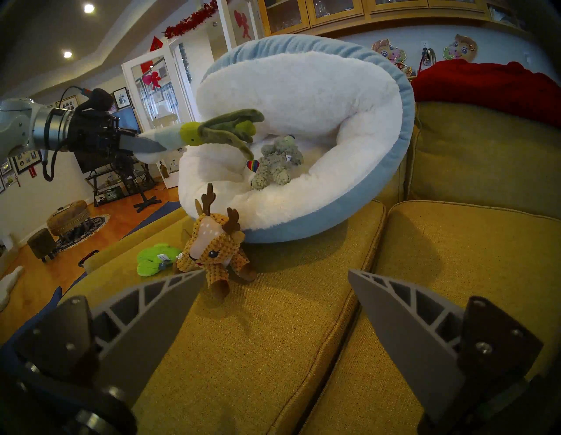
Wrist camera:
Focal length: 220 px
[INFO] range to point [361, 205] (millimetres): 316
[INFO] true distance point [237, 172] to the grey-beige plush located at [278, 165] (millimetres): 252
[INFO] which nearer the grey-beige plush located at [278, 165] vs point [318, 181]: point [318, 181]
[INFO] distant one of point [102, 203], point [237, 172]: point [102, 203]
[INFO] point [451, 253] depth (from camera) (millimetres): 285
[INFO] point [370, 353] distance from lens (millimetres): 219
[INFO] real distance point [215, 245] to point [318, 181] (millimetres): 165
